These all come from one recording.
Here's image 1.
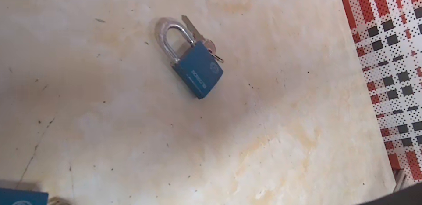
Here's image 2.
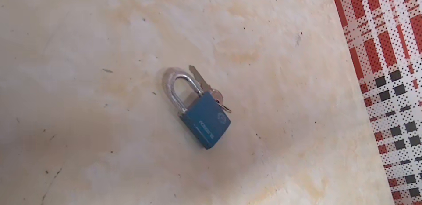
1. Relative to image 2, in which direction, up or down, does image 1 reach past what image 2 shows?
down
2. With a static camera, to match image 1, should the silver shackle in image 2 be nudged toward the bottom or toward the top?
toward the top
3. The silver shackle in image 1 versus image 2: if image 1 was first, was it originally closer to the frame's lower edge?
no
